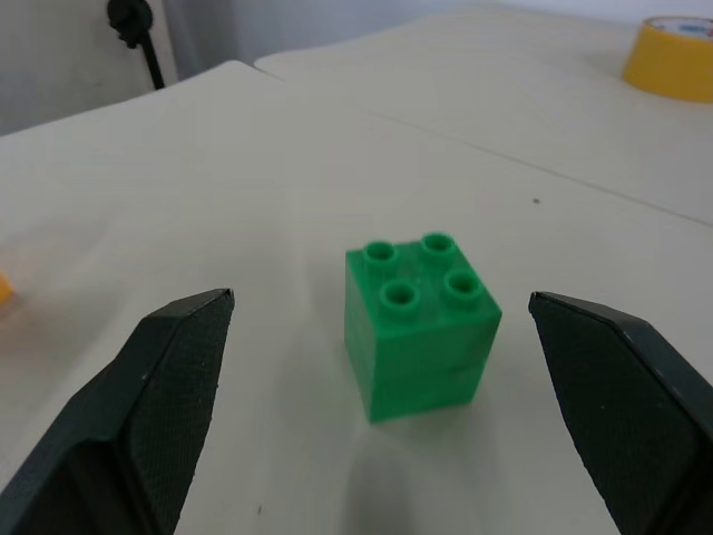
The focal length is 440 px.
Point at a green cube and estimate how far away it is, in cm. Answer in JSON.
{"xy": [422, 323], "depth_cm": 10.9}
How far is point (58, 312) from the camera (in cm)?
16.0
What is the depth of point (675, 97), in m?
0.35
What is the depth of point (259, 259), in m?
0.18
